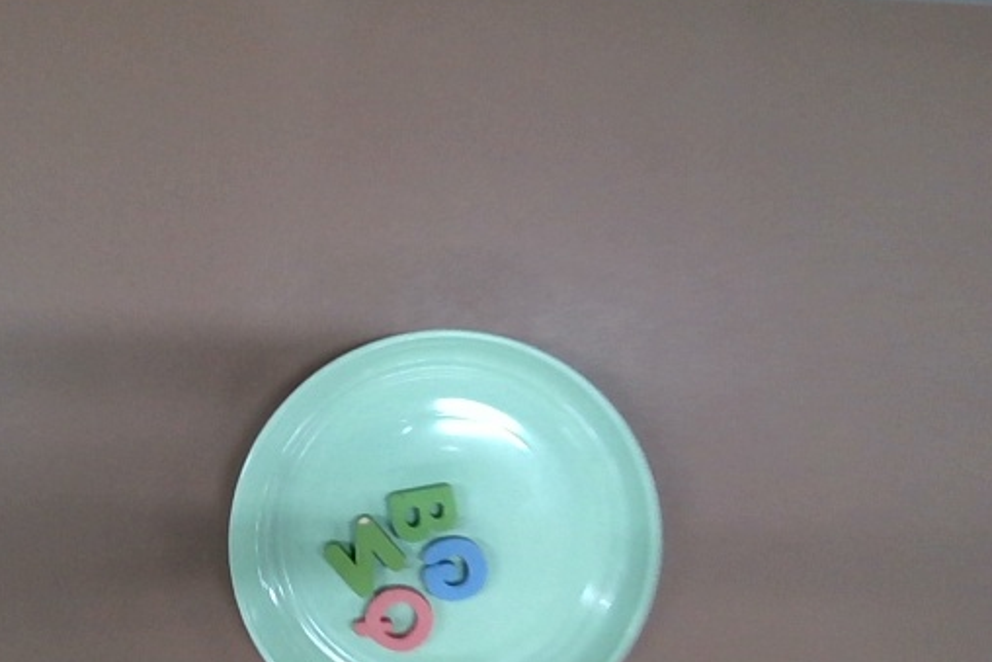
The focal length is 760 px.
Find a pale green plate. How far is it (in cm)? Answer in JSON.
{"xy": [571, 465], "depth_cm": 35.7}
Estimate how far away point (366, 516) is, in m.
0.36
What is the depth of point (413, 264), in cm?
35.2
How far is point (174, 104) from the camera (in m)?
0.34
